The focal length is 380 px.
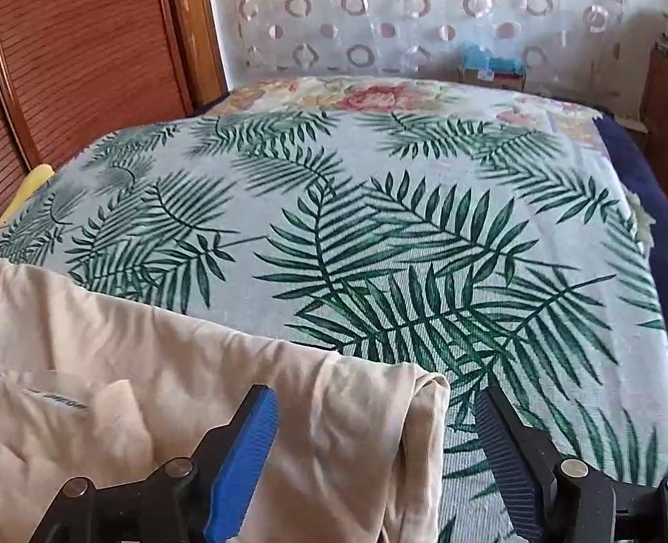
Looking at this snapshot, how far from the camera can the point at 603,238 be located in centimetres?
19.0

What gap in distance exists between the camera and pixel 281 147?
1.058 feet

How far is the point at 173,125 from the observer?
0.428m

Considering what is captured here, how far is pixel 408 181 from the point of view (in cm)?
26.0

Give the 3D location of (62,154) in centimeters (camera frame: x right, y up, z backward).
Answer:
(-75.3, 33.0, -83.1)

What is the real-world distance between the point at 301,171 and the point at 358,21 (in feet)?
6.055

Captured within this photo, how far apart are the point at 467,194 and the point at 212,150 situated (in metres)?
0.237

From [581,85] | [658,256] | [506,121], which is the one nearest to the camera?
[658,256]

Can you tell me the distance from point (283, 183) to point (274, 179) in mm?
12

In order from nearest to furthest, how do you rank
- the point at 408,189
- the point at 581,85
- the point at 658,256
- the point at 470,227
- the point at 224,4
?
the point at 470,227, the point at 408,189, the point at 658,256, the point at 581,85, the point at 224,4

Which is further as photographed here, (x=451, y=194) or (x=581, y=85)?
(x=581, y=85)

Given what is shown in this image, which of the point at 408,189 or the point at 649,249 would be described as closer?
the point at 408,189

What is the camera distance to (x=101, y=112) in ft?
3.037

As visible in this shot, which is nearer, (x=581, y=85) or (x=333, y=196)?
(x=333, y=196)

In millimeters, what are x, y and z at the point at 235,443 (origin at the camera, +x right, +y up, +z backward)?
(-25, -41, -85)

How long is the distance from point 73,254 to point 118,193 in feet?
0.272

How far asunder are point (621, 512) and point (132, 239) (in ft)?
0.999

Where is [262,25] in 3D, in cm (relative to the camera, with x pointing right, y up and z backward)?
(-43.5, 137.7, -182.6)

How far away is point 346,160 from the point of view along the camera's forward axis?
0.956 feet

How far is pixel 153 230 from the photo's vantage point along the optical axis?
0.865ft

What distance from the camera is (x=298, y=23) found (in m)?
1.769

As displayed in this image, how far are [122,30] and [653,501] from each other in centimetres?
137.7

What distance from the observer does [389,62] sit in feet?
5.860
